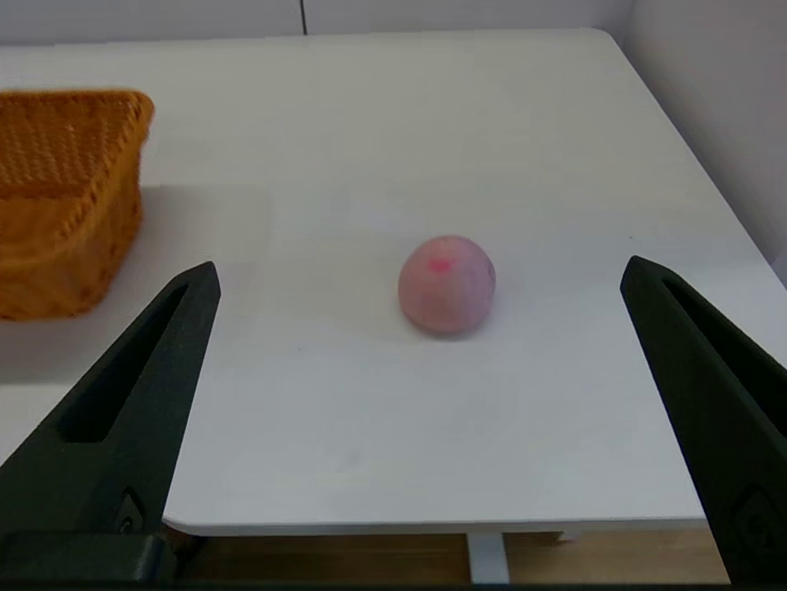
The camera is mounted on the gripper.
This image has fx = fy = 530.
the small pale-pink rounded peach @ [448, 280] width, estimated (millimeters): 56
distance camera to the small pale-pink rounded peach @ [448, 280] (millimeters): 296
